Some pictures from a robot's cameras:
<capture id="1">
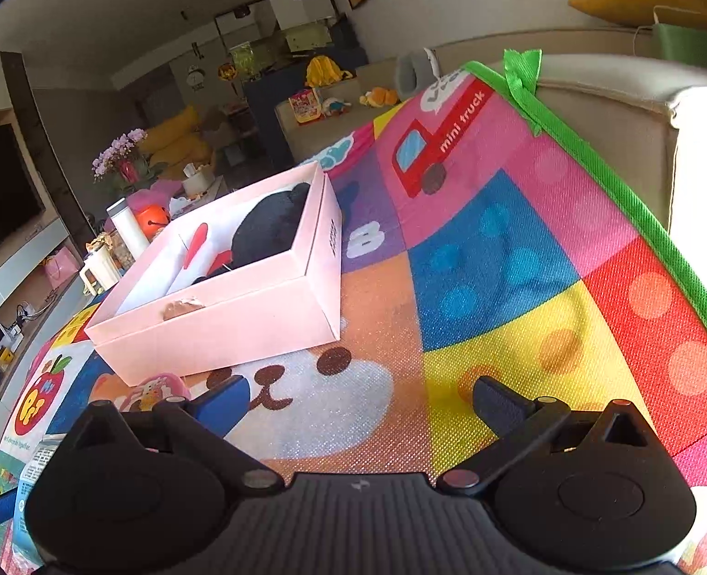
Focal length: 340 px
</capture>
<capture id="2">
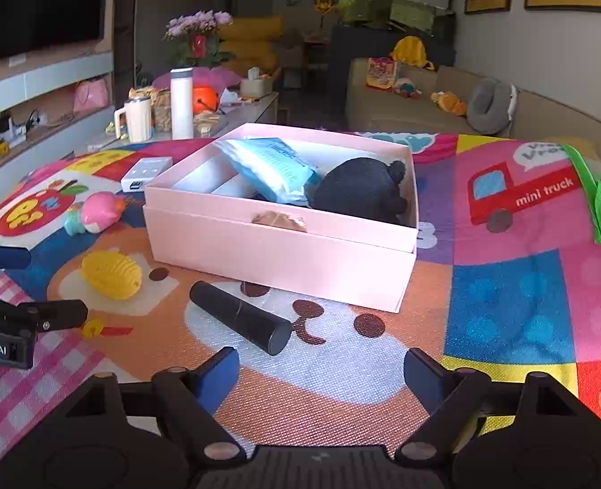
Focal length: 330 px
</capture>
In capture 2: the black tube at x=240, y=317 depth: 20 cm
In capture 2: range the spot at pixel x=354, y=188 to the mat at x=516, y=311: 16 cm
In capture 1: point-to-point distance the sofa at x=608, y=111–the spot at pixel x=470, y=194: 12 cm
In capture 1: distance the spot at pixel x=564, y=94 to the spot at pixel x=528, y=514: 22 cm
